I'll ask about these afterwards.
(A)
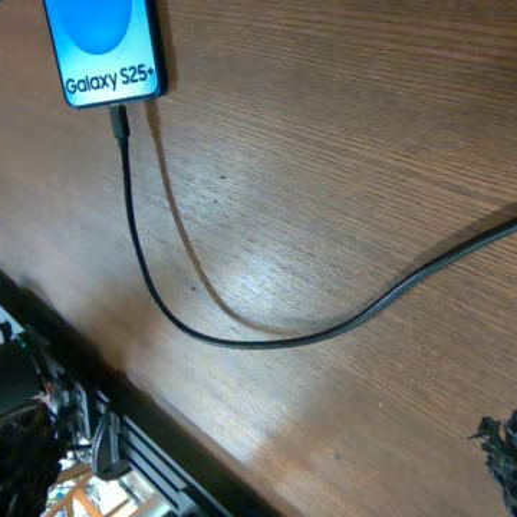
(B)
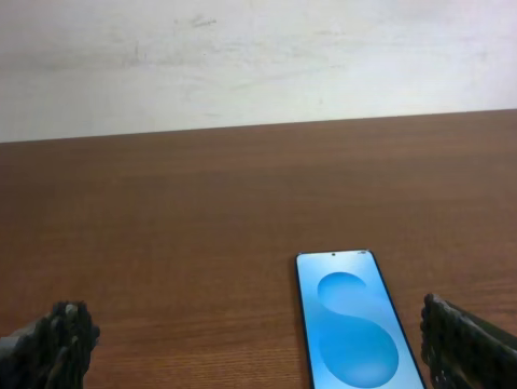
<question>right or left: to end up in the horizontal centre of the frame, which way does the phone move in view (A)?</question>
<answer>right</answer>
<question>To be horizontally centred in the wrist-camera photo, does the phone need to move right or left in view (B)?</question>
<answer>left</answer>
